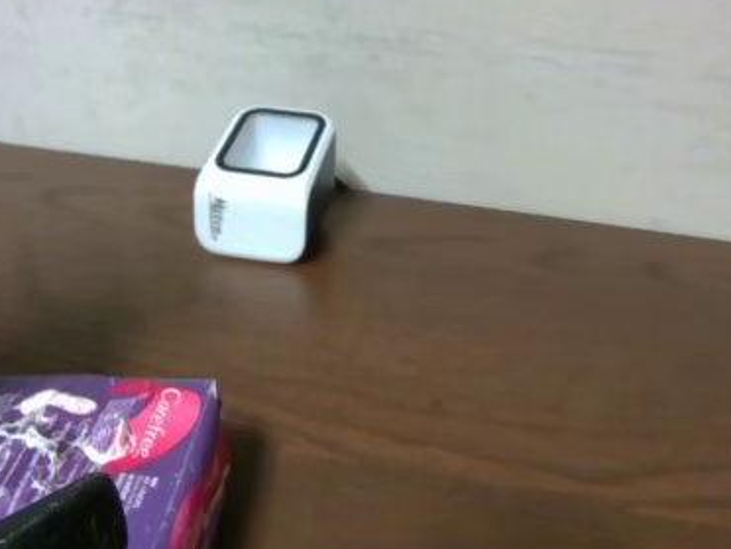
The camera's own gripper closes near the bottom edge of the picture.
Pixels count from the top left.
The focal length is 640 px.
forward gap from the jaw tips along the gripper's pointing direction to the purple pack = 128 millimetres.
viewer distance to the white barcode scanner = 460 millimetres.
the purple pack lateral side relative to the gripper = Left.
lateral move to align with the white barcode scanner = Left: 125 millimetres.
